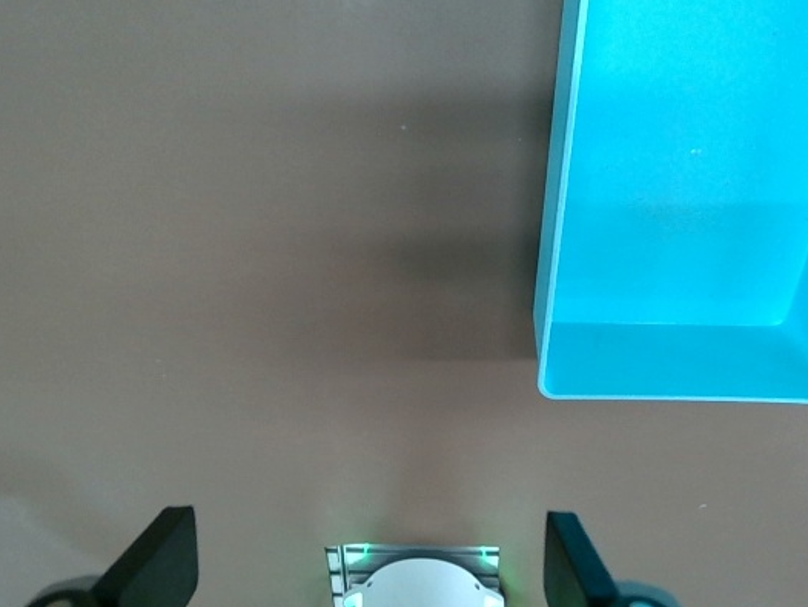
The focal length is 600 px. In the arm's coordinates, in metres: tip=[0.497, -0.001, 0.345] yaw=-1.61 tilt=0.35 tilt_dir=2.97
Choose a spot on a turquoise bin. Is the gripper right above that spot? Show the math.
Turquoise bin: at (721, 262)
Where the gripper would land: (416, 192)
Gap right in the image ≈ 0.254 m
Gap up in the image ≈ -0.060 m
Image right, in the arm's axes = (cos(yaw), sin(yaw)) = (cos(-1.61), sin(-1.61)) = (-0.039, -0.999)
Image up, in the arm's axes = (-sin(yaw), cos(yaw)) = (0.999, -0.039)
Move = gap right * image right + gap up * image up = 0.254 * (-0.039, -0.999) + (-0.060) * (0.999, -0.039) = (-0.070, -0.251) m
Goal = tip + move = (0.497, -0.001) + (-0.070, -0.251) = (0.427, -0.252) m
Distance to move = sqrt((-0.070)^2 + (-0.251)^2) = 0.261 m
Lined up (within 0.02 m)? 0.261 >= 0.02, so no
